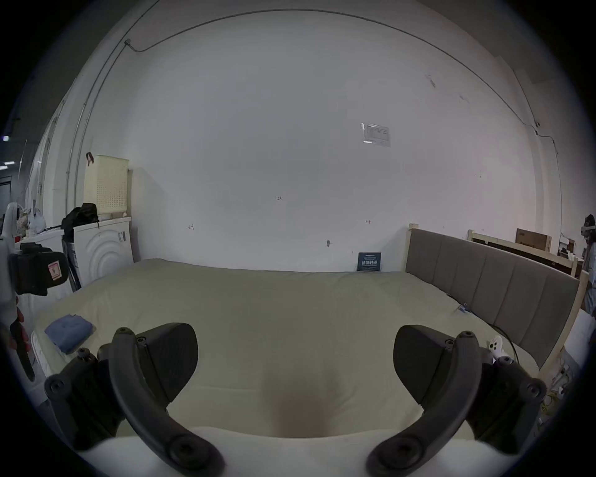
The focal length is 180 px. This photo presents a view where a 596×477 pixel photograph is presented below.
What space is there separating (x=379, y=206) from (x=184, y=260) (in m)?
1.462

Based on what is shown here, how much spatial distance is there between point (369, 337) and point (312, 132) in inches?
45.80

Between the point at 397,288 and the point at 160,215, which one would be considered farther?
the point at 160,215

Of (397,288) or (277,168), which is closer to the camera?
(397,288)

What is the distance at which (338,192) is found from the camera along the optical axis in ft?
3.601

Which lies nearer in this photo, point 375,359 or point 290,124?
point 375,359

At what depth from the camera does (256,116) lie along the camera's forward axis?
99.1cm

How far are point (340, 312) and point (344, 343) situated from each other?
7.02 inches

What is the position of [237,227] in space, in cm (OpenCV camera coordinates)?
(-40.0, -7.7, 111.6)

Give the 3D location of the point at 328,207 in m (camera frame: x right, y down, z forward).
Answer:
(0.195, -0.203, 1.112)

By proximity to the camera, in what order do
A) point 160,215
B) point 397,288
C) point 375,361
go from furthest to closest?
1. point 160,215
2. point 397,288
3. point 375,361

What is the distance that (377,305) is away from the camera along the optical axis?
2.198 ft

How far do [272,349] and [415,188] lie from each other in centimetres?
134.8

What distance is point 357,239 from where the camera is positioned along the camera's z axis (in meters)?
1.150

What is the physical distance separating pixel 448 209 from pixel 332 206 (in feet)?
3.441

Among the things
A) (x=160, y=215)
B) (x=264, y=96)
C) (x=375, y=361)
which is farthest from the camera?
(x=160, y=215)

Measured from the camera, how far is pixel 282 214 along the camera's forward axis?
1.112 m

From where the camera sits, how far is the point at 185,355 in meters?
0.065

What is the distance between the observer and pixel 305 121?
39.78 inches

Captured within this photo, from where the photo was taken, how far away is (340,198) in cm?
110.4

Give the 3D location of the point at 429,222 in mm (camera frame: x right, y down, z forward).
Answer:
(1035, -129, 1140)

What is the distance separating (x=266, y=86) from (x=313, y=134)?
1.735 feet

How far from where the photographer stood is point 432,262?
798 millimetres
